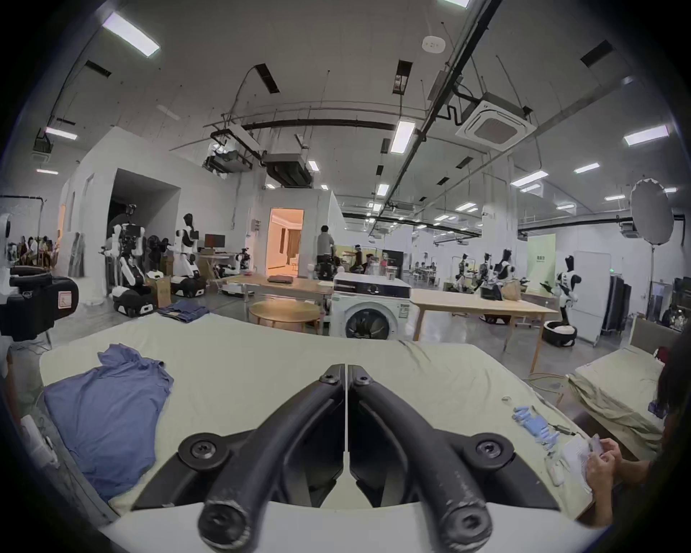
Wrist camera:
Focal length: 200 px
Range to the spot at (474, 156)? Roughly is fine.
566 cm

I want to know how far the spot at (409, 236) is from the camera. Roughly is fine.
769 cm

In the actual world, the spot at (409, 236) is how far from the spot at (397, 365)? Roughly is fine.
750 cm

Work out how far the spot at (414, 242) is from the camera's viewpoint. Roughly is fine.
772 cm

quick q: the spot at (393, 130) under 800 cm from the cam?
yes

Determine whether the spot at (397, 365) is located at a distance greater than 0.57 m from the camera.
yes

